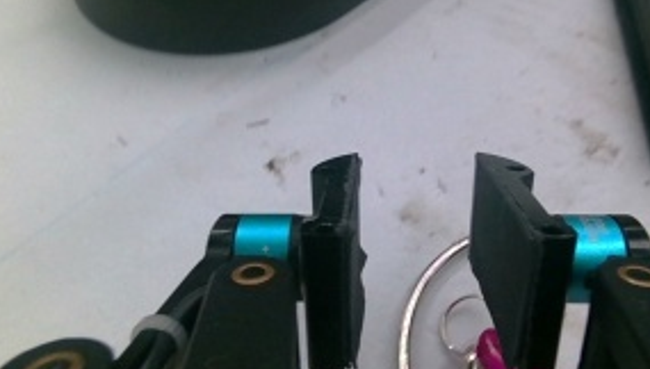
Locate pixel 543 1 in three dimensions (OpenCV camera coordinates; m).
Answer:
(0.104, -0.087, 0.225)

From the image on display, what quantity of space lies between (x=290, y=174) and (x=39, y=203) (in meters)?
0.08

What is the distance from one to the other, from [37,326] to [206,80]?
0.11m

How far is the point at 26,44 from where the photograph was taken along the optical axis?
0.23m

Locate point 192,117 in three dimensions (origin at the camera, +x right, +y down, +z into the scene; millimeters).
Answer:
(-49, -25, 192)

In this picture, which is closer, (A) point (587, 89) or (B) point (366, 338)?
(B) point (366, 338)

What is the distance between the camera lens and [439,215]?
159mm

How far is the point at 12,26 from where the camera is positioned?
23.4 centimetres

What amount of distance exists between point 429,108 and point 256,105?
0.07 meters

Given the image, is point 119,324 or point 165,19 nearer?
point 119,324

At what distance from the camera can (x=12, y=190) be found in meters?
0.18

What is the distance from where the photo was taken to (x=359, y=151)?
0.18 meters

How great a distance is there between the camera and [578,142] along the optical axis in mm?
173

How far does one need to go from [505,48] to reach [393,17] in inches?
2.06

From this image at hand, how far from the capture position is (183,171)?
17.6cm

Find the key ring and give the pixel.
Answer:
(427, 306)

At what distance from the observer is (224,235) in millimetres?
86

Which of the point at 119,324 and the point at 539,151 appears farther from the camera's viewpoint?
the point at 539,151
